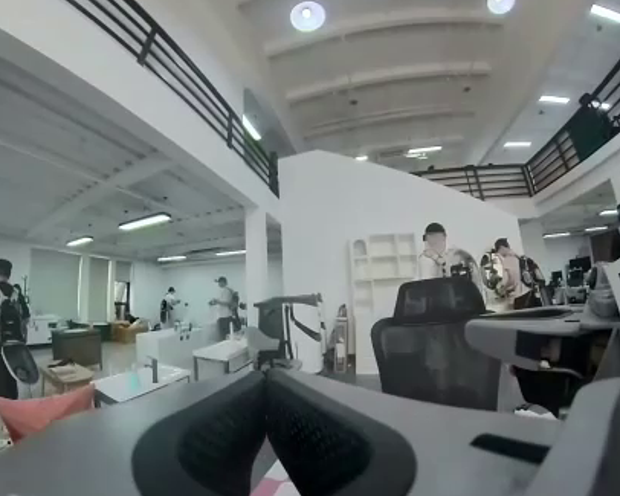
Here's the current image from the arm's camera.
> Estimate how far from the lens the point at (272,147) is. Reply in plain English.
The camera is 6.86 metres from the point at (272,147).
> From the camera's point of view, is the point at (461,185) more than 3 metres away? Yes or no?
yes
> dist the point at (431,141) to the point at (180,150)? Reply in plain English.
They're about 9.05 metres apart.
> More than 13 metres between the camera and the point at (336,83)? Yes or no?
no
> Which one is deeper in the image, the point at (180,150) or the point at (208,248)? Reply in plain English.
Farther: the point at (208,248)
